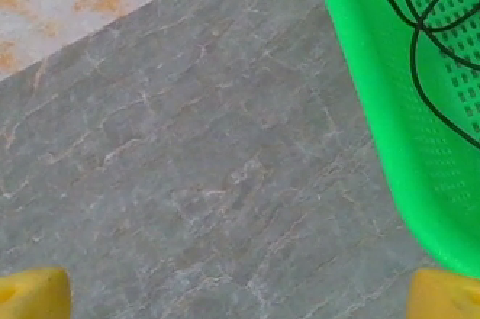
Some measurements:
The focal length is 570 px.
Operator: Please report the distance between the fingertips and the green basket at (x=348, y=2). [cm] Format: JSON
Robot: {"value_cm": 25.9}
